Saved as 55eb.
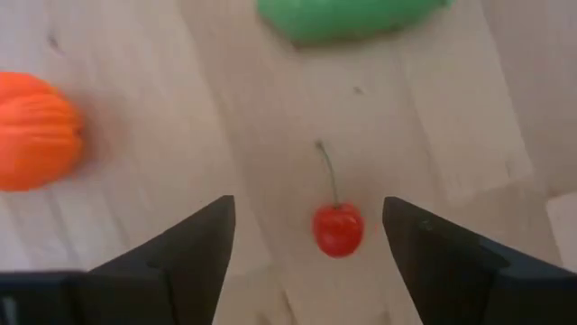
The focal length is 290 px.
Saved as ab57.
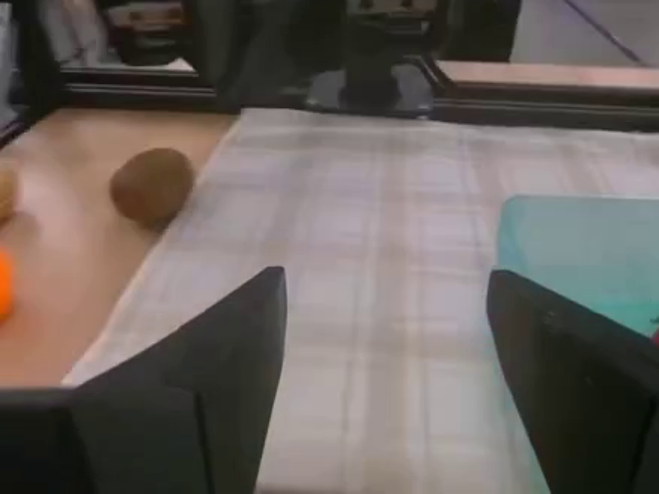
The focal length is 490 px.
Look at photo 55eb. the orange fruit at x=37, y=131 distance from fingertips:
11.6 centimetres
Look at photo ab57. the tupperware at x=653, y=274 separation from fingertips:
25.1 centimetres
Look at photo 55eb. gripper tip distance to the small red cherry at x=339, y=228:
3.5 centimetres
